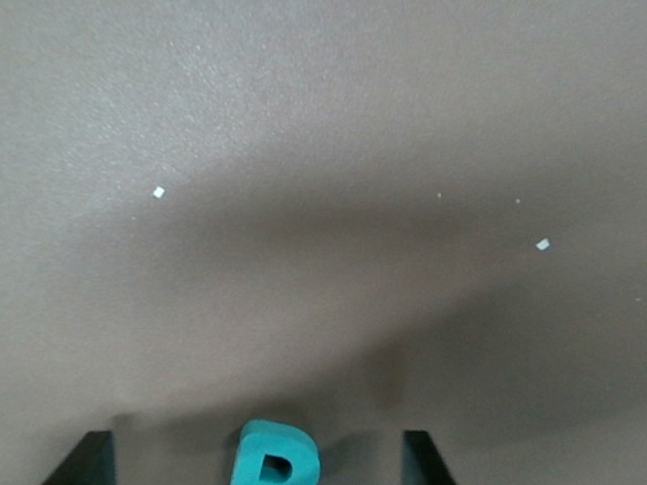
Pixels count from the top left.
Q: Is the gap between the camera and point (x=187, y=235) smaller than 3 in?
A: no
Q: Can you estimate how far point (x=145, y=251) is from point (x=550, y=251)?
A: 4.7 in
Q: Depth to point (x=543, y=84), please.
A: 5.8 in
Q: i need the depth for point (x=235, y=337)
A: 6.0 in
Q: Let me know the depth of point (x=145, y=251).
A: 5.8 in
